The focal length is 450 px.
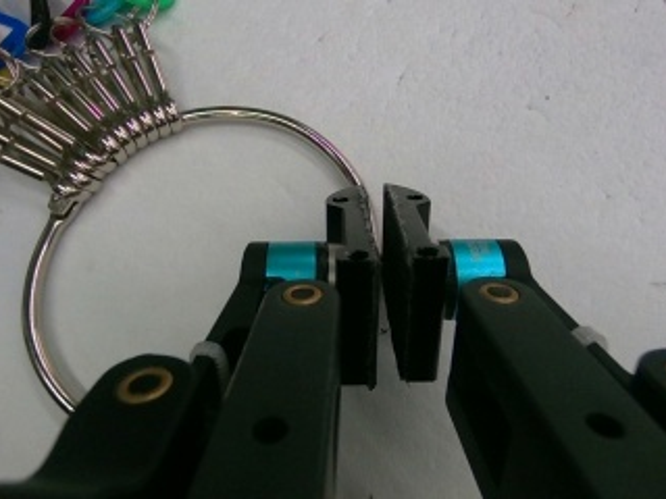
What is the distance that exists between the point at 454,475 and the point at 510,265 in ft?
0.155

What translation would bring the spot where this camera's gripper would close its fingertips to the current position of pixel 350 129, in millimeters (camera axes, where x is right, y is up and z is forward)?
(-5, 40, 15)

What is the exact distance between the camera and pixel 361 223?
8.7 cm

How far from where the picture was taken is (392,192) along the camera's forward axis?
96 millimetres

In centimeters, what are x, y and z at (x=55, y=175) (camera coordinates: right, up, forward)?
(-7.4, 2.0, 12.0)

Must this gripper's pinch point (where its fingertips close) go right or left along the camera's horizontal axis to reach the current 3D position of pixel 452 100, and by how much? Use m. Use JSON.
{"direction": "right", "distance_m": 0.025}

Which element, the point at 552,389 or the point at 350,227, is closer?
the point at 552,389

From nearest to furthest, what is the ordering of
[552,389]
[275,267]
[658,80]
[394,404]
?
[552,389] → [275,267] → [394,404] → [658,80]

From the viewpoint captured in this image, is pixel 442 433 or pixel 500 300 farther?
pixel 442 433

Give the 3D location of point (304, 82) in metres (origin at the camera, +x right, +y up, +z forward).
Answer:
(-0.008, 0.050, 0.134)

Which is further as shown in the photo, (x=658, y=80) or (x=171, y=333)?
(x=658, y=80)

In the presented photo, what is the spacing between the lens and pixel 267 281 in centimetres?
7.8

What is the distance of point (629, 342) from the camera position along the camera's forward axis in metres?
0.102

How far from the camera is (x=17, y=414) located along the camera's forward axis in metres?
0.101

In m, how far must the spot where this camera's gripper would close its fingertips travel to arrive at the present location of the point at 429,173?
0.032

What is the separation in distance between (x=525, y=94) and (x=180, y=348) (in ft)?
0.380

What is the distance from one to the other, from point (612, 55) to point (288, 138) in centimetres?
10.1

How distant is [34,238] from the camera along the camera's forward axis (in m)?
0.118

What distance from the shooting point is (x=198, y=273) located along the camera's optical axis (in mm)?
112

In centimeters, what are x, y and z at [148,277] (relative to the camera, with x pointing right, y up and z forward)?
(-4.6, -0.7, 11.2)

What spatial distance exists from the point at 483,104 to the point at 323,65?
0.049 m

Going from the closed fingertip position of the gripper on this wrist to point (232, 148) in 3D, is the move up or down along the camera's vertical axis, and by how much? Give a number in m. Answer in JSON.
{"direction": "up", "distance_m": 0.034}

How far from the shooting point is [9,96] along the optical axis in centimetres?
12.0

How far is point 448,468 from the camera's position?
0.307 ft

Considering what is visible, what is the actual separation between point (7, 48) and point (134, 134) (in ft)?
0.152

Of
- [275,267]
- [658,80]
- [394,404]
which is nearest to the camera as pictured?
[275,267]
